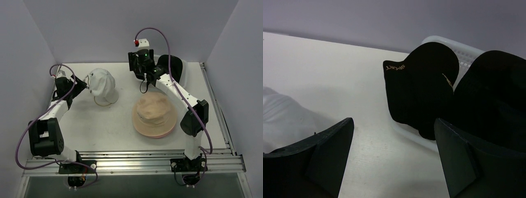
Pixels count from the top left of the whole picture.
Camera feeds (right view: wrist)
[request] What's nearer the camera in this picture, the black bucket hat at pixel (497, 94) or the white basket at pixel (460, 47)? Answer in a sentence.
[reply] That's the black bucket hat.
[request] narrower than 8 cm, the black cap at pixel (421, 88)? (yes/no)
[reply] no
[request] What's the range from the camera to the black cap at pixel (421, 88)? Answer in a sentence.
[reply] The camera is 30.6 cm from the black cap at pixel (421, 88).
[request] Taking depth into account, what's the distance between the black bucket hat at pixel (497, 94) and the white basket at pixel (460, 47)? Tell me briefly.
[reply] Somewhere around 14.8 cm.
